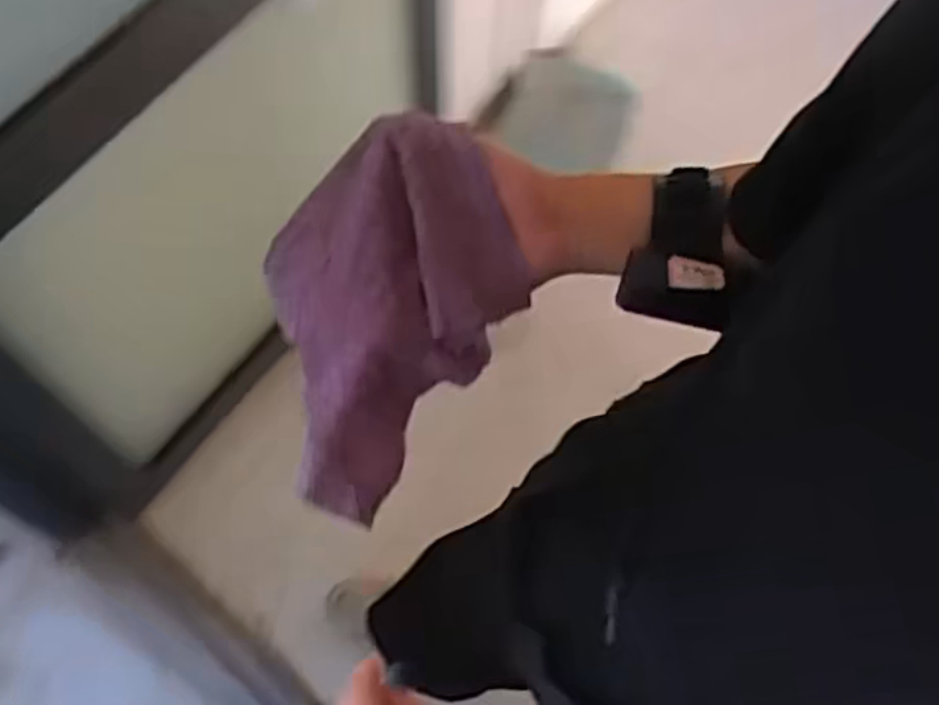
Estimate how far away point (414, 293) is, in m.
0.468
